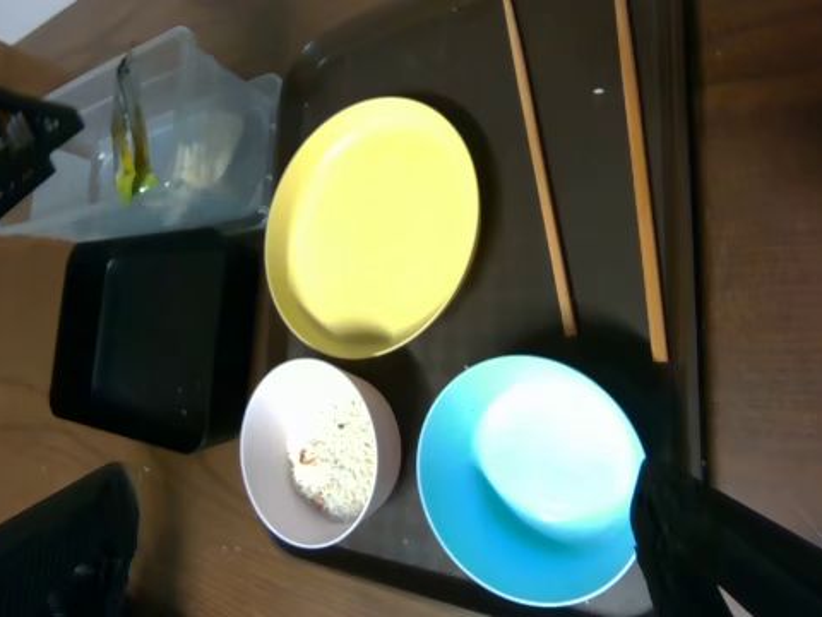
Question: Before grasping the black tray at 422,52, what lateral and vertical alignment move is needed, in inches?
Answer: right: 1.3 inches, up: 2.8 inches

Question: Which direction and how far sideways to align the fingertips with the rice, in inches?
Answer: left: 1.2 inches

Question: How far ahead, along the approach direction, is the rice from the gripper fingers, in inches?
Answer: ~9.4 inches

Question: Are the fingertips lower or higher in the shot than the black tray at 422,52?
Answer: lower

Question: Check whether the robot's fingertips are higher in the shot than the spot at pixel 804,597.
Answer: yes

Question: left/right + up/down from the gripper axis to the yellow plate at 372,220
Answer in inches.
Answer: left: 0.1 inches, down: 1.6 inches

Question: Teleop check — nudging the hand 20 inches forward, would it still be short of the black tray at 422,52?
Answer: no

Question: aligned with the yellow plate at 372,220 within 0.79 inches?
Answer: no

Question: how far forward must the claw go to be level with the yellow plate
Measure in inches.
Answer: ~12.7 inches

